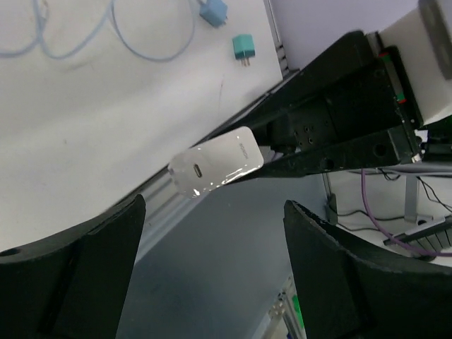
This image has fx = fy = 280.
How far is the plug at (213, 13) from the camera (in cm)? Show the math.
Physical size: about 5.1 cm
Endpoints: (199, 13), (226, 13)
Apparent size = 226 - 199 = 27 px
Depth = focal length * physical size / apparent size = 280 * 5.1 / 27 = 52.9 cm
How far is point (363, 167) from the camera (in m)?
0.166
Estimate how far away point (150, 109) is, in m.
0.445
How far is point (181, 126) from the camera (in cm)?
49.4
